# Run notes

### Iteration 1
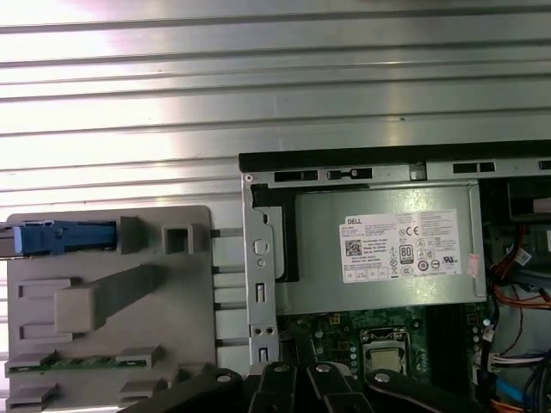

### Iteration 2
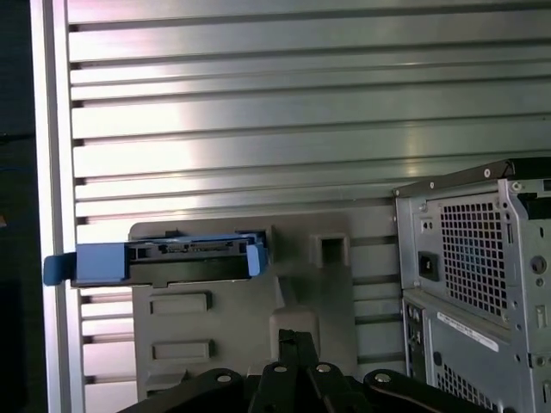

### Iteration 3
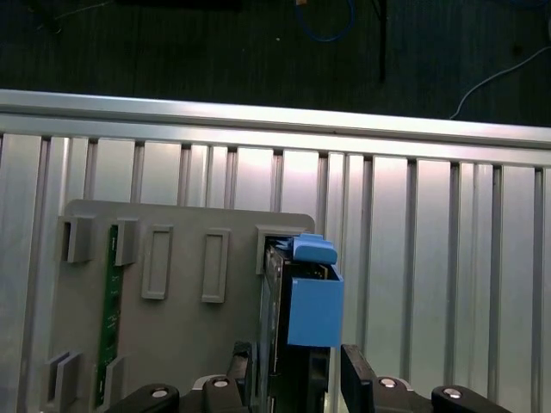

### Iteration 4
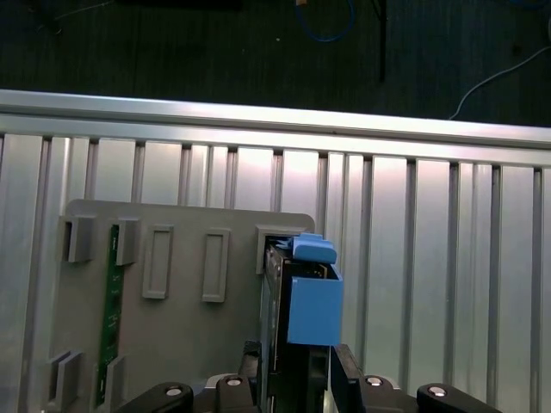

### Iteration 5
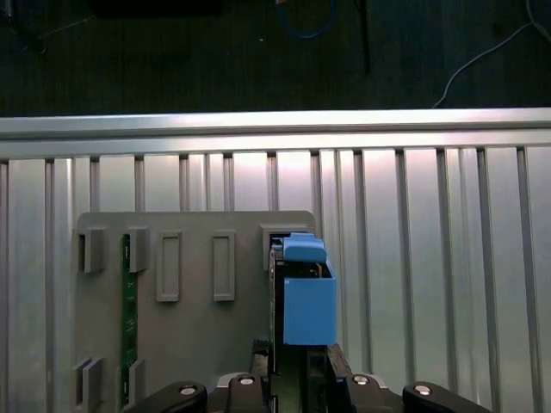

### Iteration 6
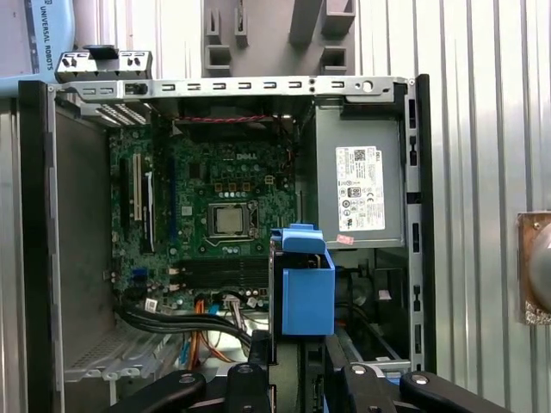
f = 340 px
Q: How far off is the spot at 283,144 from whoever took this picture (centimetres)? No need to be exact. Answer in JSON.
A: {"estimate_cm": 45}
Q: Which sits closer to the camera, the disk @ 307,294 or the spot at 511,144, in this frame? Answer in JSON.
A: {"estimate": "disk @ 307,294"}
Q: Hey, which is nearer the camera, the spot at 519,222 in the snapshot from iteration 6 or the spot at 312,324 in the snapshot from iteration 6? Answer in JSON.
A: {"estimate": "spot at 312,324 in the snapshot from iteration 6"}
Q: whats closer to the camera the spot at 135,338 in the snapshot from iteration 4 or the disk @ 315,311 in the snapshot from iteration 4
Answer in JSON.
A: {"estimate": "disk @ 315,311 in the snapshot from iteration 4"}
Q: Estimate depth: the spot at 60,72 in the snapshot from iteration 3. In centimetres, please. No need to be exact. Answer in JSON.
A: {"estimate_cm": 107}
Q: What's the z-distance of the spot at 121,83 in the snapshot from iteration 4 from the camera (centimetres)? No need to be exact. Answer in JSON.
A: {"estimate_cm": 111}
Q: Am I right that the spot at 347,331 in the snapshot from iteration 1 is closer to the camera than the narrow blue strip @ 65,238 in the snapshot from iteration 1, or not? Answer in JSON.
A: {"estimate": false}
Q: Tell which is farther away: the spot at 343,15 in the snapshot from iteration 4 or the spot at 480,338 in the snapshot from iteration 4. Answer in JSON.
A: {"estimate": "spot at 343,15 in the snapshot from iteration 4"}
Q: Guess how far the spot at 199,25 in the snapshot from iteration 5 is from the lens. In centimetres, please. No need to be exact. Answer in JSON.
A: {"estimate_cm": 114}
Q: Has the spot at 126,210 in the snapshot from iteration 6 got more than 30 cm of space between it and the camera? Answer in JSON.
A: {"estimate": true}
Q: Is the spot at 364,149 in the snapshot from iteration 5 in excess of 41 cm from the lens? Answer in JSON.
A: {"estimate": false}
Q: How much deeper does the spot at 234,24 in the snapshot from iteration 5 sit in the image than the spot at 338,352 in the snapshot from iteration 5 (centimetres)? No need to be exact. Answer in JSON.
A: {"estimate_cm": 102}
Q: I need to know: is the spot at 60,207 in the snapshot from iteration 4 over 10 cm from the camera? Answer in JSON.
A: {"estimate": true}
